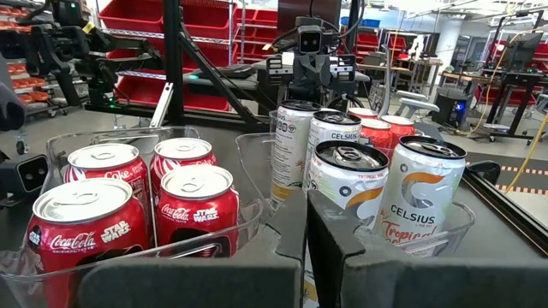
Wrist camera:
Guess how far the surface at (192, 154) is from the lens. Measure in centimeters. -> Maybe 26.2 centimeters.
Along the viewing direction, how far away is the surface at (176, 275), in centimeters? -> It's 3.4 centimeters away.
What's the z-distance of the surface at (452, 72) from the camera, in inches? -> 157.8 inches, roughly.
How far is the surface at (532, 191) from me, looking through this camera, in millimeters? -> Close to 2436 millimeters.
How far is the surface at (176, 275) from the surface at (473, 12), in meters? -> About 5.280 meters apart.
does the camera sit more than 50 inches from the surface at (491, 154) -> yes
